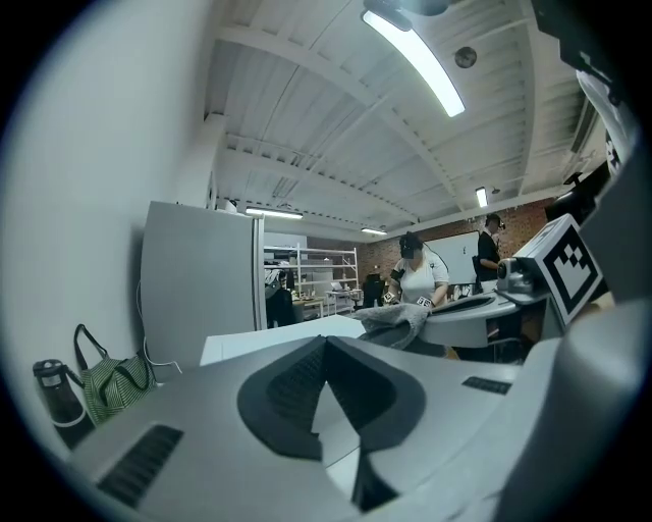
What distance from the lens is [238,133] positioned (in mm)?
1501

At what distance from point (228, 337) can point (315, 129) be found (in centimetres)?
227.5

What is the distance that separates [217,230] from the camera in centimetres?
62.1

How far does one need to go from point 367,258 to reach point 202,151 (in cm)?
527.0

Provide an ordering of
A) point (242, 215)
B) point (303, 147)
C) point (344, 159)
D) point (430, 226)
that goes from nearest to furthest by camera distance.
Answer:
1. point (242, 215)
2. point (303, 147)
3. point (344, 159)
4. point (430, 226)

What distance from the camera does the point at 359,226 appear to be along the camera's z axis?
482.9 centimetres

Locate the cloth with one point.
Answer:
(397, 321)

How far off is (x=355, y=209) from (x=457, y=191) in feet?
9.148

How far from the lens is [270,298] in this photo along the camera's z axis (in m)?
1.693

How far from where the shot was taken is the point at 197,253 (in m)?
0.549

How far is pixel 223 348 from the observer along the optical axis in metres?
0.275

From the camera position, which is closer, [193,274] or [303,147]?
[193,274]

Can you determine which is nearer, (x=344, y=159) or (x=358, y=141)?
(x=358, y=141)

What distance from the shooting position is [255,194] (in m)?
3.074

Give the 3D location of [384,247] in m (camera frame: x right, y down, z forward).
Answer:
(2.026, -0.338, 5.047)

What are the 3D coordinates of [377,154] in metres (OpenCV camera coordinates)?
(0.831, -1.647, 2.114)

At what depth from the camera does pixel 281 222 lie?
4.260 metres

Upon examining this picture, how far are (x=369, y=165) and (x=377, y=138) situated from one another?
0.626 m
